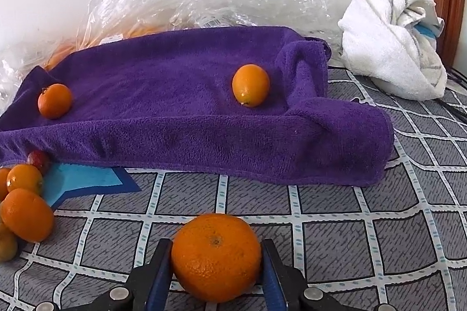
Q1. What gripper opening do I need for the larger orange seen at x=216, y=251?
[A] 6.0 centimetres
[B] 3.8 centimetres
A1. B

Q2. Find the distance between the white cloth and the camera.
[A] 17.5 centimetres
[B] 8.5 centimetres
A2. A

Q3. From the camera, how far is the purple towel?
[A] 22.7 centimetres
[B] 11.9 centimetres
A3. A

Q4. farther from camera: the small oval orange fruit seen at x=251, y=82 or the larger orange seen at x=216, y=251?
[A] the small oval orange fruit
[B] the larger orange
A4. A

